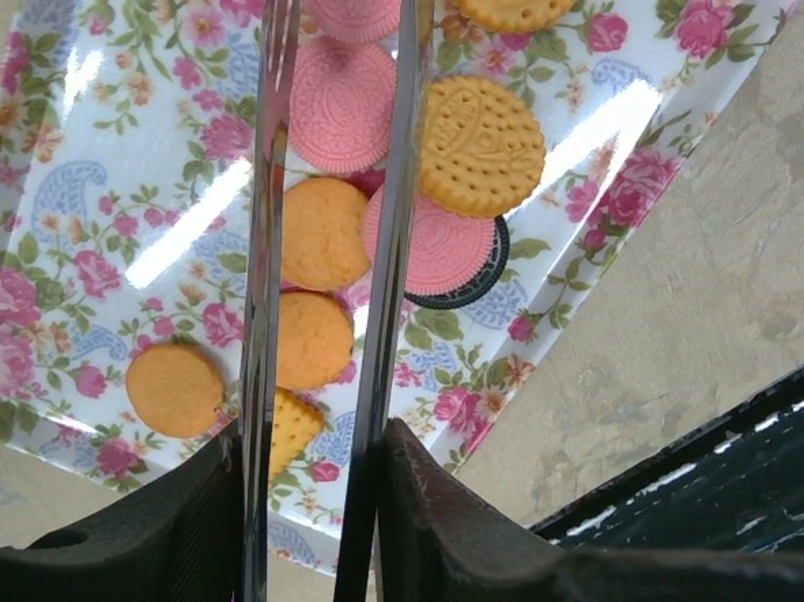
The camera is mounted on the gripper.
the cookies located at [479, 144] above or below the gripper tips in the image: Above.
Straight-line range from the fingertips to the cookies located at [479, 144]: 10.1 cm.
